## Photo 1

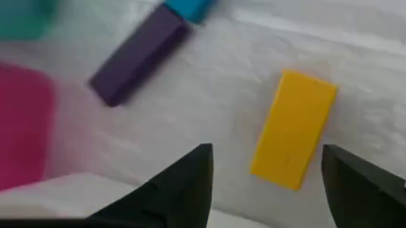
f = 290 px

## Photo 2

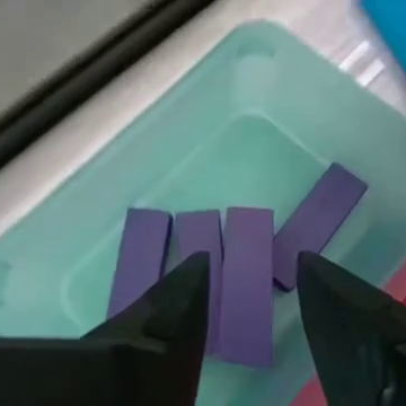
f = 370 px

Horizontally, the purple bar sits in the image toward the right.
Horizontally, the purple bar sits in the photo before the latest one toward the left.
